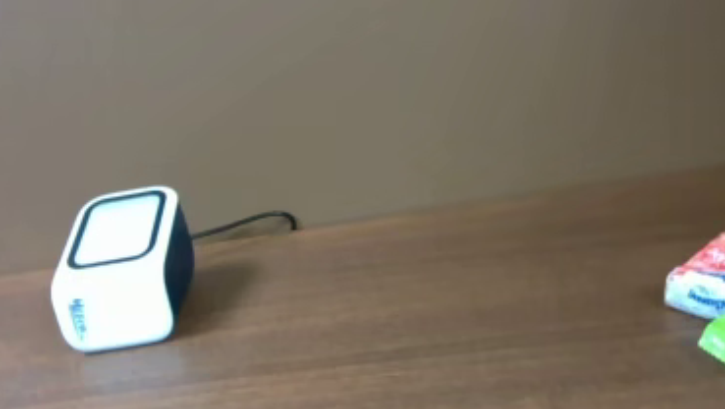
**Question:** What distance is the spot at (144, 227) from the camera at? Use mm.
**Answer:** 525 millimeters.

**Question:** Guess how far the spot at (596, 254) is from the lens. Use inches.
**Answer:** 19.7 inches.

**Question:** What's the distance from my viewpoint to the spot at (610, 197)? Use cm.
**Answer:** 58.8 centimeters.

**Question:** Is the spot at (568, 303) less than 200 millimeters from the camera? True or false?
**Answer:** False.

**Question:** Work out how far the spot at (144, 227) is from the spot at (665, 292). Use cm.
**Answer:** 40.1 centimeters.

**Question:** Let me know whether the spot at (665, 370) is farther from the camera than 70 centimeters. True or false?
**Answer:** False.

